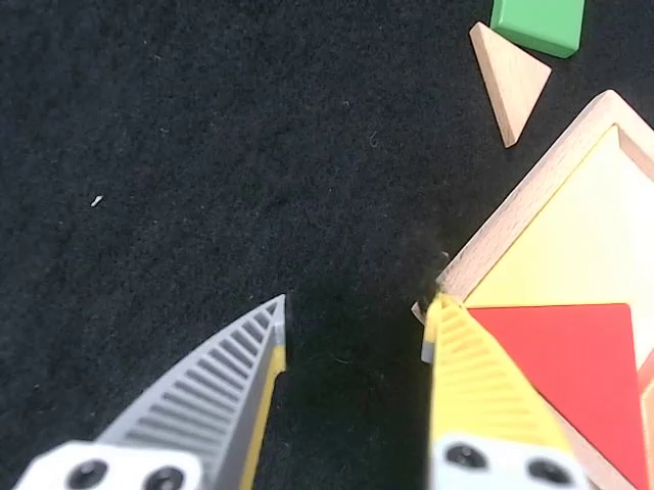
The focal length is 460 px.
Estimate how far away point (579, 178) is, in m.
0.18
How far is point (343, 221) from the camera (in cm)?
16.4
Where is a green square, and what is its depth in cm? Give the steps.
Position in the image: (538, 19)
Opposite edges: (493, 29), (580, 29)
Size in pixels = 580 - 493 = 87 px
Real size ≈ 3.6 cm
Depth = focal length · real size / size in pixels = 460 · 3.6 / 87 = 19.0 cm
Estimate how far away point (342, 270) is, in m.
0.16
